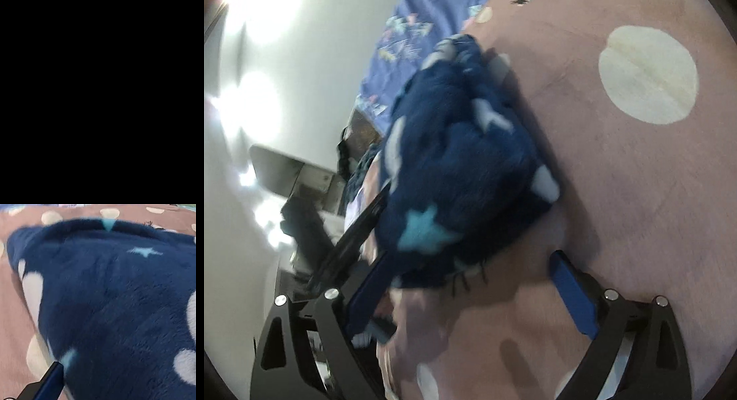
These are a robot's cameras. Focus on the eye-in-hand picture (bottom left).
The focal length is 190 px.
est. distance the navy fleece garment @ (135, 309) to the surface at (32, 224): 51.1 cm
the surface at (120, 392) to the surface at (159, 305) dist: 6.1 cm
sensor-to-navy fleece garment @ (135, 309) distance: 12.2 cm
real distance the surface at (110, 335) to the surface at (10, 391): 10.9 cm
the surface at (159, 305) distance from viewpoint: 12.2 cm
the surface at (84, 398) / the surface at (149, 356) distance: 4.7 cm
